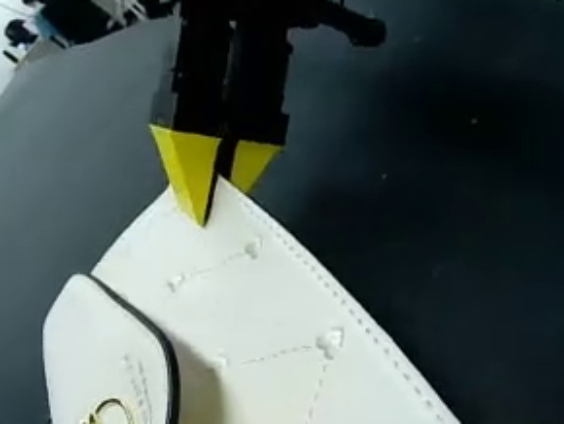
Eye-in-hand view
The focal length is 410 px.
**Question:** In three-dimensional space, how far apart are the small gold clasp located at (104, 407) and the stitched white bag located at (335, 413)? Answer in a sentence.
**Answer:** Measured in 3D, the distance from the small gold clasp located at (104, 407) to the stitched white bag located at (335, 413) is 0.084 m.

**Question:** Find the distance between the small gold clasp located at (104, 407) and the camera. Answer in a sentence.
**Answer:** The distance between the lens and the small gold clasp located at (104, 407) is 0.127 m.

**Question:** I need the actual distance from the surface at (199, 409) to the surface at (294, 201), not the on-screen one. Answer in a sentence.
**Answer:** Between the surface at (199, 409) and the surface at (294, 201), the distance is 0.123 m.

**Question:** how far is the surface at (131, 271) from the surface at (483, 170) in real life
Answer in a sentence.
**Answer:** Going straight from the surface at (483, 170) to the surface at (131, 271) covers 0.166 m.

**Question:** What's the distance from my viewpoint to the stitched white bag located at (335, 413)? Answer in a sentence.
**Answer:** The stitched white bag located at (335, 413) has a depth from the camera of 0.107 m.

